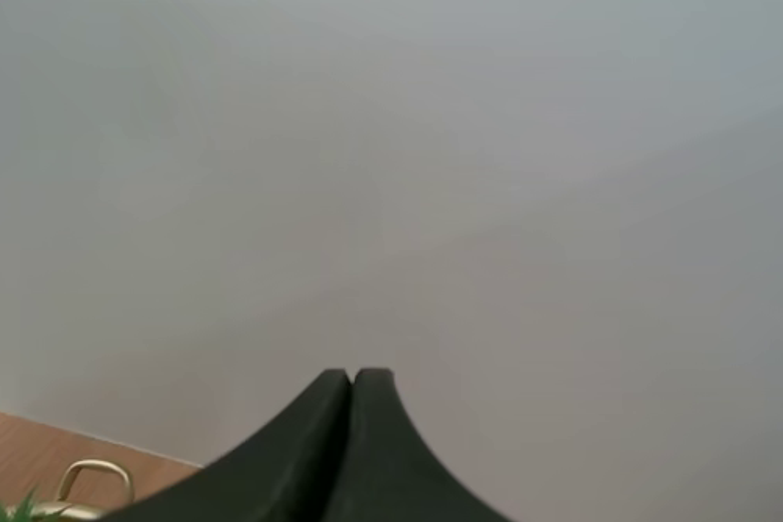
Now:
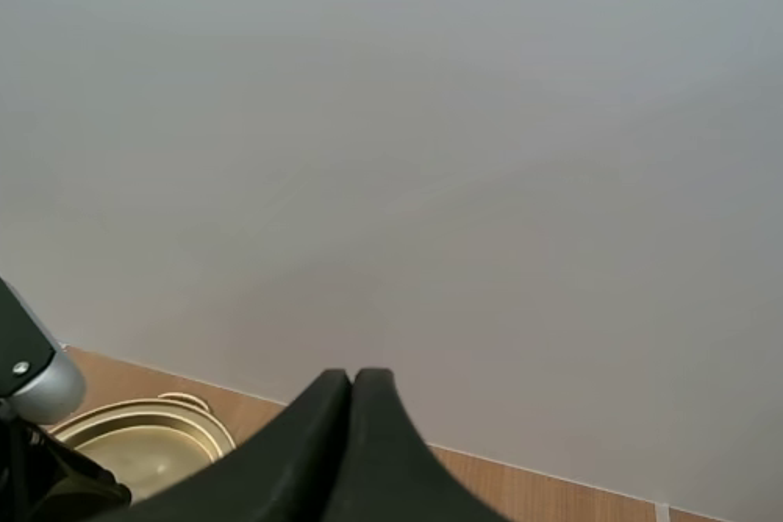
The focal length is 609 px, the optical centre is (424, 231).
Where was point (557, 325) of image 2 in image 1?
[489, 390]
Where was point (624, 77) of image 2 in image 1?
[551, 153]
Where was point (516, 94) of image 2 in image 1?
[450, 165]
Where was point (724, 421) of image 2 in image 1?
[651, 485]
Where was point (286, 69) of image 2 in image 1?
[224, 131]
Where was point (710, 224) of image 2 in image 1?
[633, 293]
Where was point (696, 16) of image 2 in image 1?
[616, 100]
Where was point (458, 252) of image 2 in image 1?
[392, 315]
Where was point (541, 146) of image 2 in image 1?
[473, 214]
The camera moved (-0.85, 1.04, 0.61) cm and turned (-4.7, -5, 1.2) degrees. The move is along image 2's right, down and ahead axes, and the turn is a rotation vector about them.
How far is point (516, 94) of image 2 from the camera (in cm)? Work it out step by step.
Match in image 1: (450, 165)
Lens distortion: small
Corrected for the turn = (450, 165) rotated by (4.7, 5, -1.2) degrees = (502, 112)
Shift in y = 112 - 94 = 18 px
Pixels from centre = 112 - 231 = -119 px
Depth = (focal length * move down - pixels from centre * move ahead) / shift = (609 * 1.04 - (-119) * 0.61) / 18 = (633.36 - (-72.59)) / 18 = 705.95 / 18 = 39.2 cm
